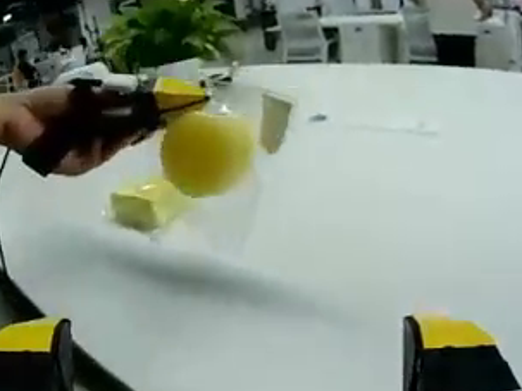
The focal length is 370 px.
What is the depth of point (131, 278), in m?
0.362
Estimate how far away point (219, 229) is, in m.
0.423
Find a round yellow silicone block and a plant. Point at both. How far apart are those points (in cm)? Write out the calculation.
Round yellow silicone block: at (207, 147), depth: about 30.3 cm
Plant: at (169, 30), depth: about 89.1 cm
Gap in the image plane: about 36.2 cm
Depth gap = 89.1 - 30.3 = 58.8 cm
Straight-line distance = sqrt(gap in the image plane^2 + depth gap^2) = sqrt(36.2^2 + 58.8^2) = 69.0 cm
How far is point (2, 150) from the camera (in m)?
0.990
